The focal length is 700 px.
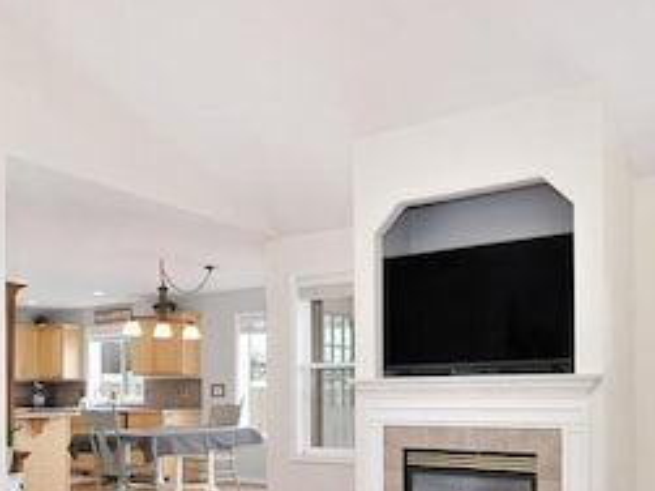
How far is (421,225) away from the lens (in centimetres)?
459

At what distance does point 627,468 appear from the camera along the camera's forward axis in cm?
389

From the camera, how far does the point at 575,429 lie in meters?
3.58

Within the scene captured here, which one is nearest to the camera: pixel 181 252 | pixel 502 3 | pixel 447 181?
pixel 502 3

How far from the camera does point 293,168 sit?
5.21m

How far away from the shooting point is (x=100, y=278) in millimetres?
8344

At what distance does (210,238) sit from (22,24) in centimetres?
235

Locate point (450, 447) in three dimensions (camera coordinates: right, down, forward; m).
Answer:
(0.74, 1.21, 4.00)

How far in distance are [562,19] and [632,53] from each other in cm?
41

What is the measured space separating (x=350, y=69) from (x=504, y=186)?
3.64ft

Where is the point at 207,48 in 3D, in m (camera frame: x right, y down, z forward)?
(-0.69, -1.11, 4.43)

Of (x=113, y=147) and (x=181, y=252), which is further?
(x=181, y=252)

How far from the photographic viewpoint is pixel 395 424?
168 inches

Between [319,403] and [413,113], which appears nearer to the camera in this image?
[413,113]

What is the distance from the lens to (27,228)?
19.9 ft

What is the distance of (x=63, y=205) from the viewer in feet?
17.7

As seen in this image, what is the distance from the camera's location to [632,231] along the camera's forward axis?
4.39 m

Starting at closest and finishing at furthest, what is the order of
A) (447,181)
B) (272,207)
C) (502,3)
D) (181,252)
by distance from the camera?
(502,3) < (447,181) < (272,207) < (181,252)

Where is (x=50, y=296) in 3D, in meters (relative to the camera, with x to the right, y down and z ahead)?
(-3.77, 0.77, 9.84)

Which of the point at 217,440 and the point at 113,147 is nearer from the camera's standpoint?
the point at 113,147

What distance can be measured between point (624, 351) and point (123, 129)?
3581 mm

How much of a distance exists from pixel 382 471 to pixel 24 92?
3161mm

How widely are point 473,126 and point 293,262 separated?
7.43 feet
